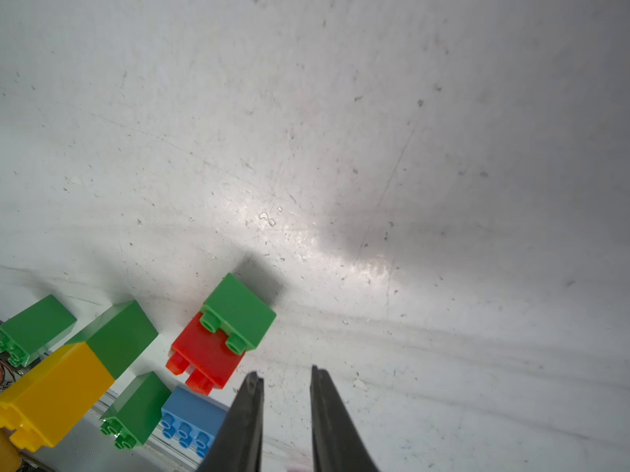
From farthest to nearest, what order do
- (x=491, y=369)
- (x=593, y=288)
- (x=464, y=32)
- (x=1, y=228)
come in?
1. (x=1, y=228)
2. (x=491, y=369)
3. (x=593, y=288)
4. (x=464, y=32)

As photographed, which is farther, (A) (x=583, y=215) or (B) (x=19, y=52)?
(B) (x=19, y=52)

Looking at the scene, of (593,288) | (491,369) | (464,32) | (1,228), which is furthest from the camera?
(1,228)

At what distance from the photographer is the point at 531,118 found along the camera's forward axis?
8.8 cm

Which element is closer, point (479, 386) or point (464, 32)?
point (464, 32)

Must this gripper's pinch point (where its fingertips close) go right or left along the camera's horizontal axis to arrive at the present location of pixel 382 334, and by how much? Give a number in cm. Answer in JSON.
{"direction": "right", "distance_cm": 4.3}

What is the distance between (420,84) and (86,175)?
17.4 cm

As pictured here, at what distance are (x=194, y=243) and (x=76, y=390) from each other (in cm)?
10.5

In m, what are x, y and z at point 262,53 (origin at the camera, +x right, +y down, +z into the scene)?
(-0.020, -0.062, 0.095)

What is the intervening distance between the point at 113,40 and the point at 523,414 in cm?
24.2

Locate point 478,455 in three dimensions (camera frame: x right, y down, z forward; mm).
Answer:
(87, 111, 154)

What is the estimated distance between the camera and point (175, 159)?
0.12 meters

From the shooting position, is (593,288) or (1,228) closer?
(593,288)

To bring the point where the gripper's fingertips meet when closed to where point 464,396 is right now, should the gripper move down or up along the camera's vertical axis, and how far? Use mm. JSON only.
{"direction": "down", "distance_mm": 23}

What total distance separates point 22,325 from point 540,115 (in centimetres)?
33.2

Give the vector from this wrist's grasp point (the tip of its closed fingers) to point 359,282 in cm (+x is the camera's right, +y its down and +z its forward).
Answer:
(3.0, -3.0, 3.3)

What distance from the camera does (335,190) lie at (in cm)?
11.1

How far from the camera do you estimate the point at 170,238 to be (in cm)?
14.4

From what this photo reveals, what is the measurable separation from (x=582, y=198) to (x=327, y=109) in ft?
0.28

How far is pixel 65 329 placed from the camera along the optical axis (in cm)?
20.6

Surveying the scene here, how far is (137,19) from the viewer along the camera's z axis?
3.91 inches

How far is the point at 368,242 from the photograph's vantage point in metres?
0.12

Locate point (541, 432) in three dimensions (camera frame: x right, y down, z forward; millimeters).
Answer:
(105, 86, 137)

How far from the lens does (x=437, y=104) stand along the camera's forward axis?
0.301 feet

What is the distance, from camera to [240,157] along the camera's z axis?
11.4 centimetres

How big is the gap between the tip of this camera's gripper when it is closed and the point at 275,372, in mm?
84
